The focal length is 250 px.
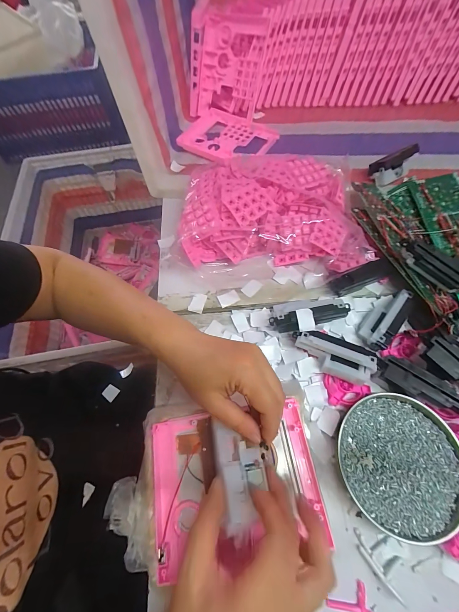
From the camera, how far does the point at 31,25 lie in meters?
1.333

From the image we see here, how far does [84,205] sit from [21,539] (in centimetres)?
127.0

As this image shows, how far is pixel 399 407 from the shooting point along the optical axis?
1.015 ft

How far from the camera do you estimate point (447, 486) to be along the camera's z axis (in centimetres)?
27.2

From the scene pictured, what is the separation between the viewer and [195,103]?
55.9cm

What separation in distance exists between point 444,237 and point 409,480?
1.104ft

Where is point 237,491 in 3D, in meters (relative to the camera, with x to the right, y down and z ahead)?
(0.006, 0.156, 0.213)

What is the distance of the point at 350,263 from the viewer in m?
0.359

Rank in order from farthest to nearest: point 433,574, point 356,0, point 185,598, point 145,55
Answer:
point 356,0, point 145,55, point 433,574, point 185,598

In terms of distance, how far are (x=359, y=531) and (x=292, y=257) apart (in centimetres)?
34.1

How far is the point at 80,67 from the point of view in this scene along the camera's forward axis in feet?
4.561

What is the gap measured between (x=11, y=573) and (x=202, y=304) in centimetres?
29.3

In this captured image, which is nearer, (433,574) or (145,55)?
(433,574)

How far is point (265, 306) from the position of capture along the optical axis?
0.377m

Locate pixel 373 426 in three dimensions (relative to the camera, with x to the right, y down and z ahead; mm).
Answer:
(173, 145, 304)

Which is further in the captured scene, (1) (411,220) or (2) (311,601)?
(1) (411,220)

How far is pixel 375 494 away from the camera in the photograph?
273 mm

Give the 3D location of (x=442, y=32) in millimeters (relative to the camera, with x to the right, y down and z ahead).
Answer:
(388, -498, 461)

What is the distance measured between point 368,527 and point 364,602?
2.32 inches

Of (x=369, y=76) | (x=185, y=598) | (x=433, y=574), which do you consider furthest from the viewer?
(x=369, y=76)

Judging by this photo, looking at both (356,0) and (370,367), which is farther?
(356,0)

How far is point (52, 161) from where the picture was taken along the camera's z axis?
0.979m

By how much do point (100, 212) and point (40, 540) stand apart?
127.5 cm
